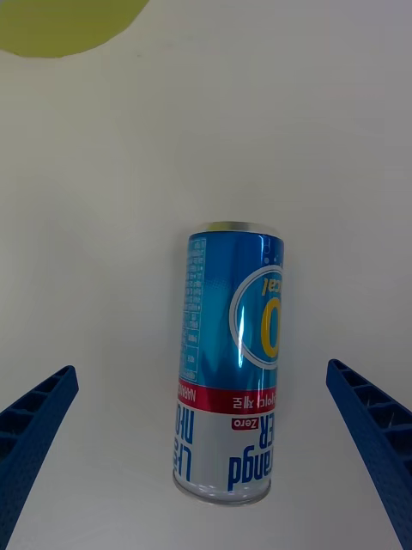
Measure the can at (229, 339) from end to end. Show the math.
Real size ≈ 13.2 cm
Opposite edges: (220, 502), (236, 222)
Apparent size = √((236 − 220)² + (502 − 222)²) = 280 px
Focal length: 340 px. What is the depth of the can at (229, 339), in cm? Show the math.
Depth = focal length × real size / apparent size = 340 × 13.2 / 280 = 16.0 cm
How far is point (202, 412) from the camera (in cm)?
16.0
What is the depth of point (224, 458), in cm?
15.6
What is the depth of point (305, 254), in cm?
21.0
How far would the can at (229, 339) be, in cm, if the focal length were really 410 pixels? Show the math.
Depth = focal length × real size / apparent size = 410 × 13.2 / 280 = 19.3 cm
